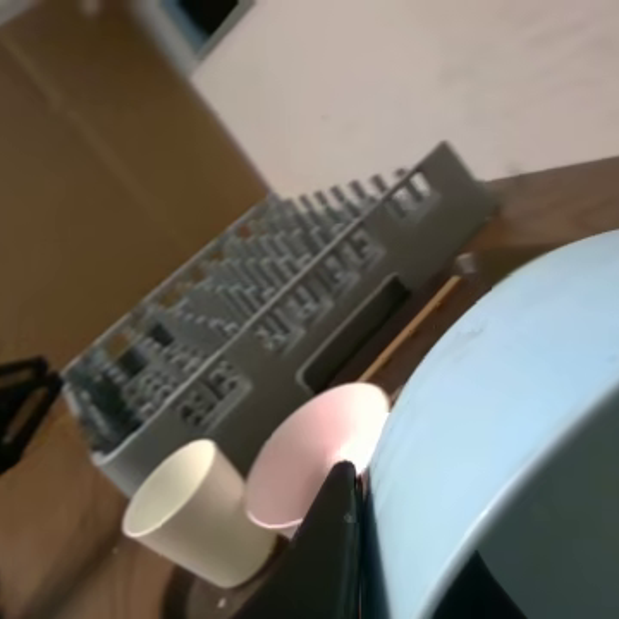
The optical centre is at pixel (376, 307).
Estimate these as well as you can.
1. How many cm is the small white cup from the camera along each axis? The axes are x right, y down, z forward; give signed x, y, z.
(-12.0, 13.2, 34.7)
